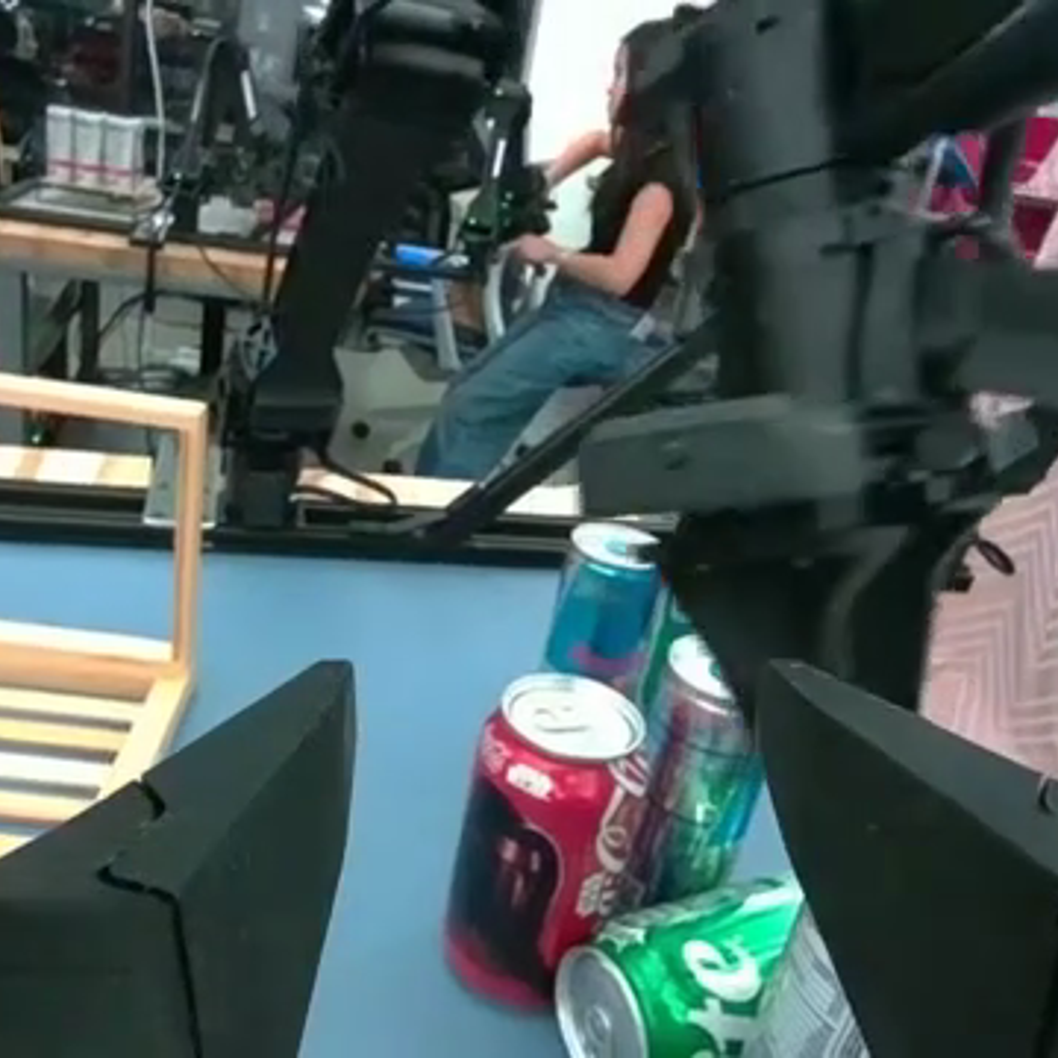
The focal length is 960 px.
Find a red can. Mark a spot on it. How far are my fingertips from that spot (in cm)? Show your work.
Where the fingertips would meet: at (558, 702), depth ≈ 11.0 cm
Red can: at (562, 765), depth ≈ 33.7 cm
Forward = object depth − fingertip depth = 33.7 − 11.0 = 22.7 cm
Right of the fingertips ≈ 2.3 cm
Down from the fingertips ≈ 6.2 cm
Total distance = √(forward² + right² + down²) = √(22.7² + 2.3² + 6.2²) = 23.6 cm
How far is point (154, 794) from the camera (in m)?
0.072
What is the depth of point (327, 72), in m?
0.470
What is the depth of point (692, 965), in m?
0.335
